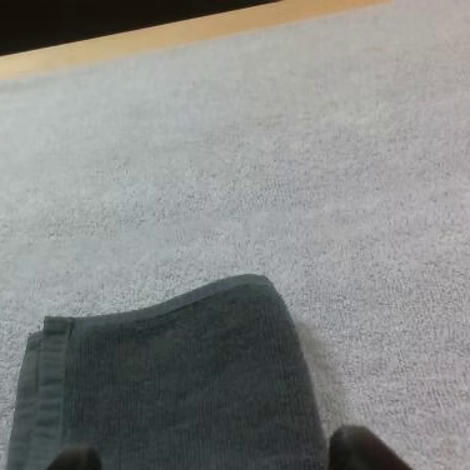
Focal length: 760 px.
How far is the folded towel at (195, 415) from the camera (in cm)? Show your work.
Real size ≈ 14.2 cm
Endpoints: (10, 444), (314, 398)
Size in the image = sqrt((314 - 10)^2 + (444 - 398)^2) = 307 px
Depth = focal length * real size / size in the image = 760 * 14.2 / 307 = 35.2 cm
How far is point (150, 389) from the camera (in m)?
0.346
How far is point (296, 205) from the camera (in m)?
0.441
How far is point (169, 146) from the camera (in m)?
0.496
